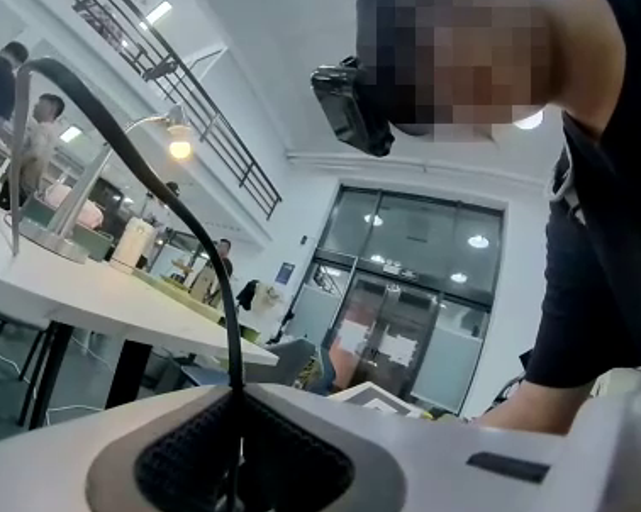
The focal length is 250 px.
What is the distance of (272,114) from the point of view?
495.2cm

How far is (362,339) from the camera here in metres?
4.558

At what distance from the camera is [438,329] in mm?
4363

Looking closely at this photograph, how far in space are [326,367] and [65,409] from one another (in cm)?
162.8

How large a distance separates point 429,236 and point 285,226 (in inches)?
114.37

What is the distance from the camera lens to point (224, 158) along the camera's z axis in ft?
13.698

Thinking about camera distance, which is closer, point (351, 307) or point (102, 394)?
point (102, 394)

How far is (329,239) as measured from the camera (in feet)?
18.355

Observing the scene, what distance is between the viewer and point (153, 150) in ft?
9.540

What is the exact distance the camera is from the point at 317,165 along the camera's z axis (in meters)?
5.847

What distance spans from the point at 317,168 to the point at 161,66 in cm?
397.2

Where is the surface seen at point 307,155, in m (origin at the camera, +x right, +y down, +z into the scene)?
(-0.213, -2.301, 5.769)

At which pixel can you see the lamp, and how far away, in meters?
(180, 144), 0.524 meters

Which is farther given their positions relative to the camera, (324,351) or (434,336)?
(434,336)

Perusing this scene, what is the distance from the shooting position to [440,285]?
15.239ft

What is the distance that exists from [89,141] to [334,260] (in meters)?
5.106

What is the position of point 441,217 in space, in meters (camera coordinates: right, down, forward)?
(2.420, -0.744, 5.214)

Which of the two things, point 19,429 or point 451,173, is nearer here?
point 19,429

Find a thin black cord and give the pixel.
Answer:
(233, 326)
